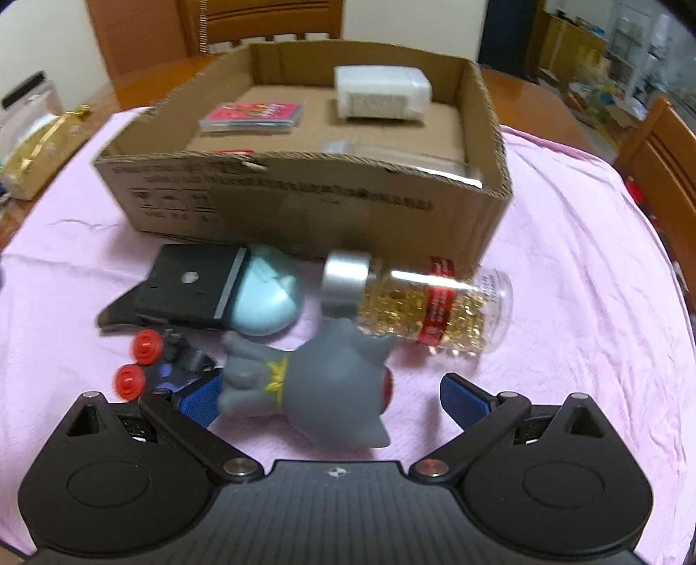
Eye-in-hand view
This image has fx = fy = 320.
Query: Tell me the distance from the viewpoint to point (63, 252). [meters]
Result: About 0.21 m.
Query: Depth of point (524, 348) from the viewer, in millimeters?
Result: About 171 mm.
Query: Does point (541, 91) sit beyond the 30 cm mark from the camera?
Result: Yes.
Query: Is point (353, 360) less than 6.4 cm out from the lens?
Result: No.
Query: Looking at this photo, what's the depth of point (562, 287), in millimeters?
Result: About 191 mm.
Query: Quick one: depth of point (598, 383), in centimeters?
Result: About 15 cm.
